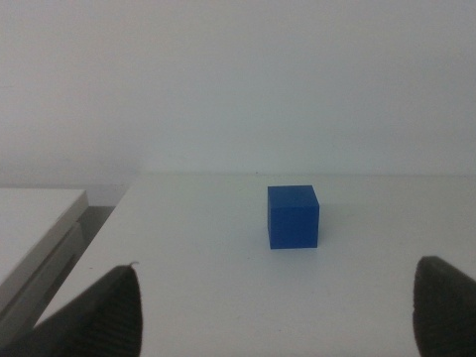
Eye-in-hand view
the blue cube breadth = 5.1 cm
